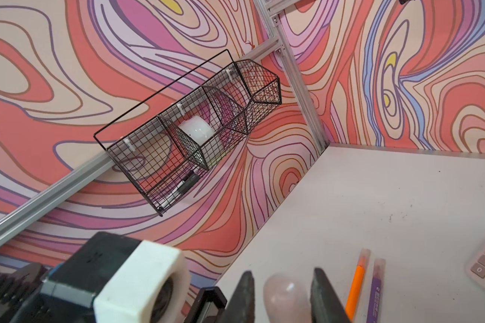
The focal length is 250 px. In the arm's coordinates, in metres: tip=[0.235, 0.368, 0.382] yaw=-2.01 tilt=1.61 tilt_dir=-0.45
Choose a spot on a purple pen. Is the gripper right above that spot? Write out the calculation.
Purple pen: at (378, 270)
Where the gripper would land: below the picture
Offset right in the picture ≈ 0.034 m
Offset up in the picture ≈ 0.256 m
Picture right, in the arm's axes = (cos(yaw), sin(yaw)) = (cos(-2.01), sin(-2.01)) = (-0.425, -0.905)
Picture up, in the arm's axes = (-sin(yaw), cos(yaw)) = (0.905, -0.425)
Move = offset right × picture right + offset up × picture up = 0.034 × (-0.425, -0.905) + 0.256 × (0.905, -0.425) = (0.217, -0.140) m
New position = tip + move = (0.235, 0.368) + (0.217, -0.140) = (0.452, 0.228) m
Length of the move = √(0.217² + (-0.140)²) = 0.258 m
Lined up (within 0.02 m)? 0.258 ≥ 0.02, so no
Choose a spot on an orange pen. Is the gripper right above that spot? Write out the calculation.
Orange pen: at (353, 296)
Where the gripper would land: below the picture
Offset right in the picture ≈ -0.021 m
Offset up in the picture ≈ 0.220 m
Picture right, in the arm's axes = (cos(yaw), sin(yaw)) = (cos(-2.01), sin(-2.01)) = (-0.425, -0.905)
Picture up, in the arm's axes = (-sin(yaw), cos(yaw)) = (0.905, -0.425)
Move = offset right × picture right + offset up × picture up = -0.021 × (-0.425, -0.905) + 0.220 × (0.905, -0.425) = (0.208, -0.074) m
New position = tip + move = (0.235, 0.368) + (0.208, -0.074) = (0.443, 0.294) m
Length of the move = √(0.208² + (-0.074)²) = 0.221 m
Lined up (within 0.02 m)? 0.221 ≥ 0.02, so no
